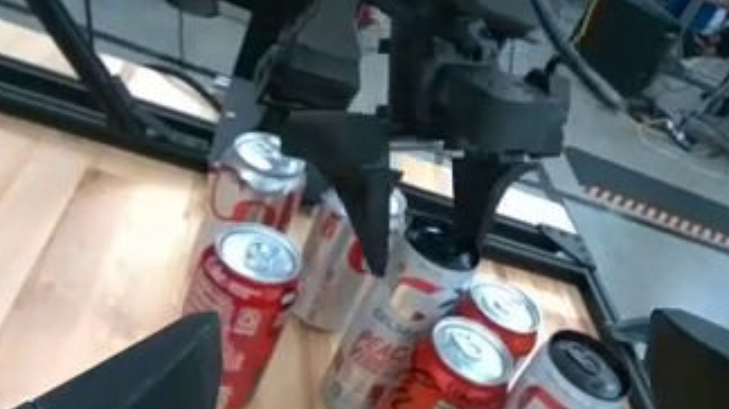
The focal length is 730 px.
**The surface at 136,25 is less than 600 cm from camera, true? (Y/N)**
Y.

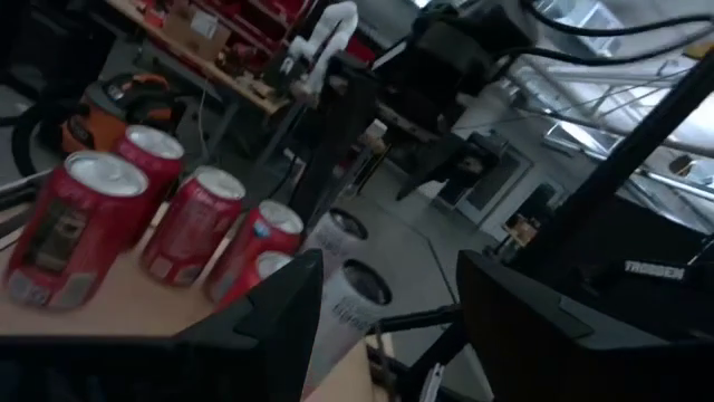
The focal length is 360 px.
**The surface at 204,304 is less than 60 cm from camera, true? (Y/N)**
Y.

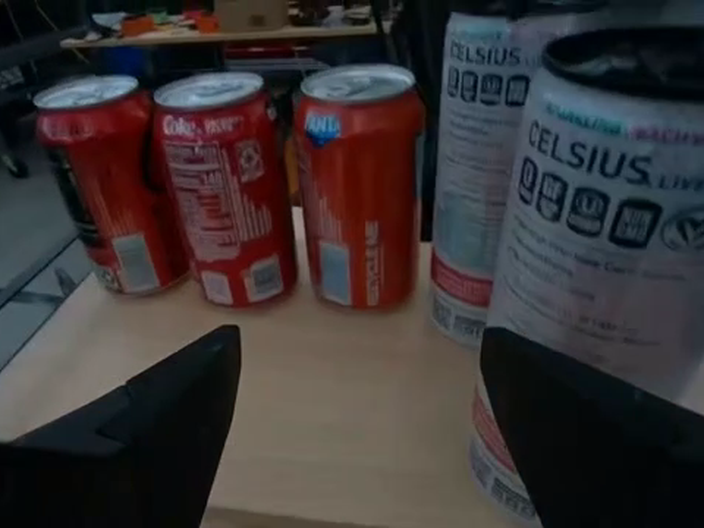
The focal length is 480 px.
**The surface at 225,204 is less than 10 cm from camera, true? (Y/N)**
N.

